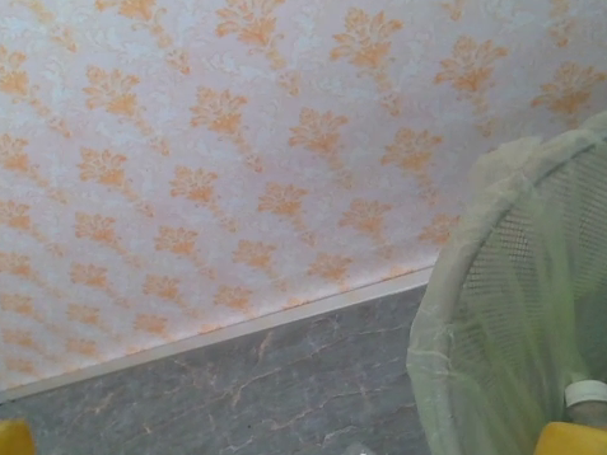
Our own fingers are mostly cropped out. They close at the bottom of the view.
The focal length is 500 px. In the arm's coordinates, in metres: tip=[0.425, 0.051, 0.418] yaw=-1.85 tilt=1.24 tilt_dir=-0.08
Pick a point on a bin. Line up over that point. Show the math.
Bin: at (470, 376)
Where the gripper would land: below the image
Offset right in the image ≈ 0.021 m
Offset up in the image ≈ 0.071 m
Image right, in the arm's axes = (cos(yaw), sin(yaw)) = (cos(-1.85), sin(-1.85)) = (-0.276, -0.961)
Image up, in the arm's axes = (-sin(yaw), cos(yaw)) = (0.961, -0.276)
Move = offset right × image right + offset up × image up = 0.021 × (-0.276, -0.961) + 0.071 × (0.961, -0.276) = (0.062, -0.040) m
Target = tip + move = (0.425, 0.051) + (0.062, -0.040) = (0.487, 0.011) m
Distance to move = √(0.062² + (-0.040)²) = 0.074 m
Lined up to begin with (within 0.02 m)? 0.074 ≥ 0.02, so no
